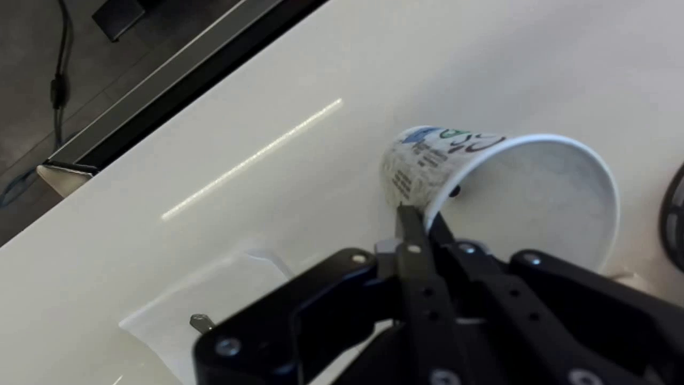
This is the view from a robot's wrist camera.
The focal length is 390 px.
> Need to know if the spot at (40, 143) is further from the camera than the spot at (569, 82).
Yes.
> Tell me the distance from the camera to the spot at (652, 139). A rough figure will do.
About 12 inches from the camera.
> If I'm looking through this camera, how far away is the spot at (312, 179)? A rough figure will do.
Approximately 13 inches.
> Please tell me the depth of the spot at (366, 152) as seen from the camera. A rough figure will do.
It's 12 inches away.
